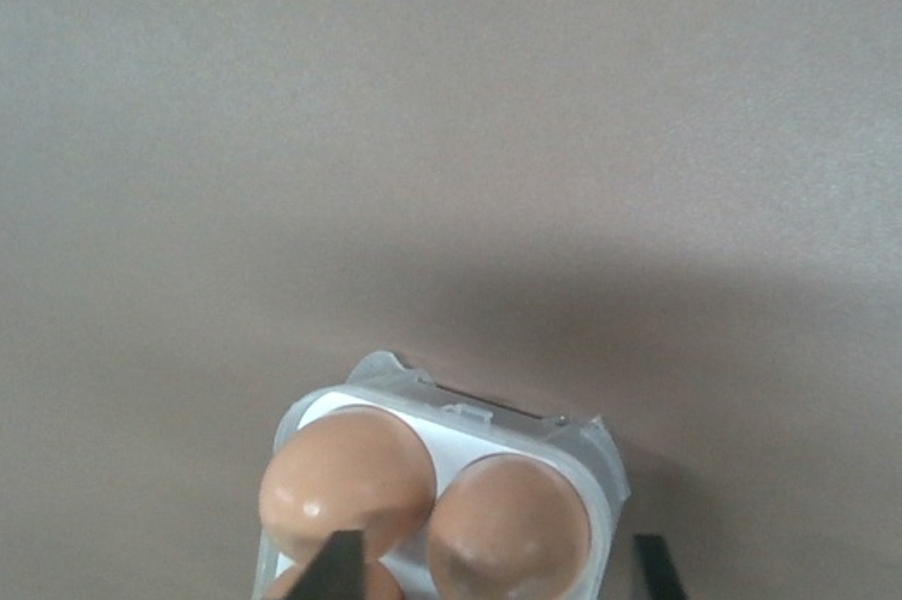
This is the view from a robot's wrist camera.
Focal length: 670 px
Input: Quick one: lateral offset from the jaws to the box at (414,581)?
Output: left: 0.026 meters
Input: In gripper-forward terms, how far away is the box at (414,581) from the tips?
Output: 0.024 meters
